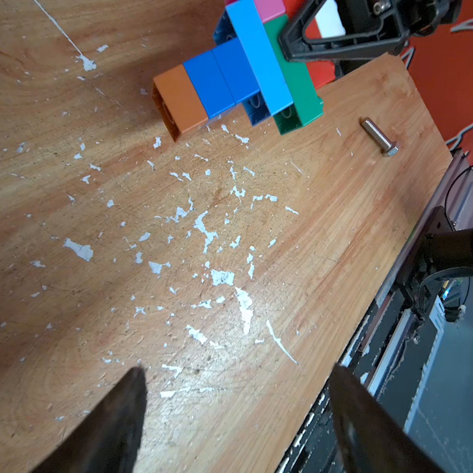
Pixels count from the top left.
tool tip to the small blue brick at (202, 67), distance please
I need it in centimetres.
16.5
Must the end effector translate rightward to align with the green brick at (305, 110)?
yes
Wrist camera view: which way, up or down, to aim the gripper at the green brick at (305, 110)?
up
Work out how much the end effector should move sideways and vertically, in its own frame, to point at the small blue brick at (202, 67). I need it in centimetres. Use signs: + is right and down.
-2.0, -9.7
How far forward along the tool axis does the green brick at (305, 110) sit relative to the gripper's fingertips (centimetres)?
14.9
